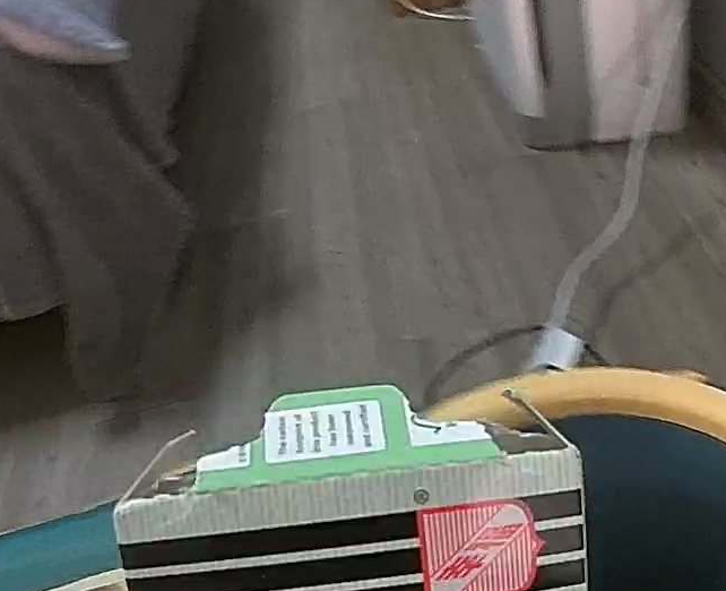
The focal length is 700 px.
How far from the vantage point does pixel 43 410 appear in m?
0.789

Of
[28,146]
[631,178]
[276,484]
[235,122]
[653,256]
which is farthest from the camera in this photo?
[235,122]

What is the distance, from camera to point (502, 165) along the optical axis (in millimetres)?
915

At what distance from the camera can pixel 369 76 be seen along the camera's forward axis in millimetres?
1224

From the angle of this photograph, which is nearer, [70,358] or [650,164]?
[70,358]

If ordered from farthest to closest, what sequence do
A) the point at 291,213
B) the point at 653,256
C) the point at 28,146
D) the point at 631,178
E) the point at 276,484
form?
the point at 291,213
the point at 631,178
the point at 653,256
the point at 28,146
the point at 276,484

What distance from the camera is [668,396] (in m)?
0.285

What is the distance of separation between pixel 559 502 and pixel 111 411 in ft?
2.425

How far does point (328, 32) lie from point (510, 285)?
945 mm

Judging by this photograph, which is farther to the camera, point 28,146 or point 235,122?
point 235,122

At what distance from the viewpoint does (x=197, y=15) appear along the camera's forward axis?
144.8cm

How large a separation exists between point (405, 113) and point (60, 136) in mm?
558

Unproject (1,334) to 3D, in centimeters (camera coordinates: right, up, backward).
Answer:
(-53.3, -3.1, -93.8)

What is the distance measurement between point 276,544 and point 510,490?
0.110 ft

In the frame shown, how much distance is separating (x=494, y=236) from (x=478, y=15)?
449 mm

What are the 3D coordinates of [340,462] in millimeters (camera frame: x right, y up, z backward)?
(-3, -23, -96)

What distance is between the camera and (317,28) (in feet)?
4.888

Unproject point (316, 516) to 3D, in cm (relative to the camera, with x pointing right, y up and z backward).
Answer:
(-0.7, -3.0, -9.2)

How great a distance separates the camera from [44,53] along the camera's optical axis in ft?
2.106

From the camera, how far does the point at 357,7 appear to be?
1.543 metres

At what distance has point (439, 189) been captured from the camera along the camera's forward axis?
0.902 metres

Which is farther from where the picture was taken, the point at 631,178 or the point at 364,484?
the point at 631,178

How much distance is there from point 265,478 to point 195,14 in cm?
152.6
